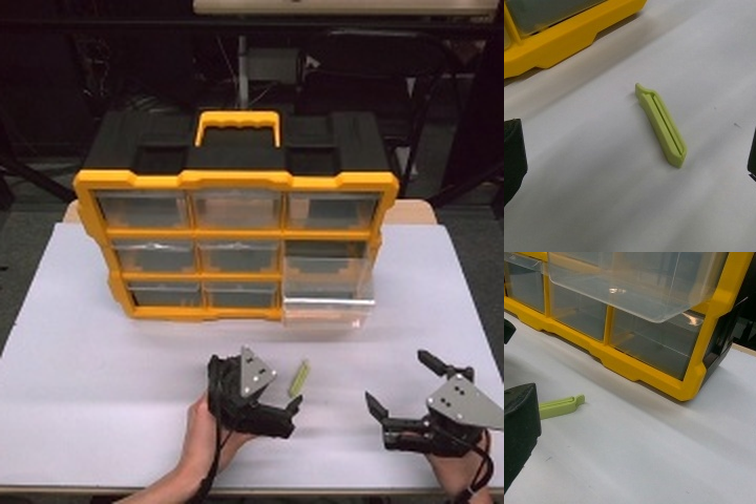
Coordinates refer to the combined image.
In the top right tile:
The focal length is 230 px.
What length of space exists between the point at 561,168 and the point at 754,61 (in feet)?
0.591

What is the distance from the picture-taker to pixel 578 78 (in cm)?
18.6

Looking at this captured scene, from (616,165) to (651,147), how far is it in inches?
1.00

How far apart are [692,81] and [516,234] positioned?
159mm

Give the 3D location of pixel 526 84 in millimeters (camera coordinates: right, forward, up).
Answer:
(-84, 181, 34)

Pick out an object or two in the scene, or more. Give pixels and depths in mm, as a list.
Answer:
- clip (662, 125): 143 mm

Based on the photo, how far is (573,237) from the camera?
4.56 inches

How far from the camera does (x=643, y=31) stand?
22.6 cm

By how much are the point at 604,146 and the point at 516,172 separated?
7.0cm

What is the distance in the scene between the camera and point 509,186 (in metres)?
0.078

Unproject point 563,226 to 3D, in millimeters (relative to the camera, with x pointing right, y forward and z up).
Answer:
(-35, 119, -53)

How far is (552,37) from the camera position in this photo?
0.584ft

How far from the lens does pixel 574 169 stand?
0.138 meters

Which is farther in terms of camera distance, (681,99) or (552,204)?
(681,99)

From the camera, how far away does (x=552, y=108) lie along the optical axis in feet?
0.547

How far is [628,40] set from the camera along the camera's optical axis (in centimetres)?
21.6

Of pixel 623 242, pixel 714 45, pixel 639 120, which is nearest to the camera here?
pixel 623 242

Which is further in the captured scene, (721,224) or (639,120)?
(639,120)
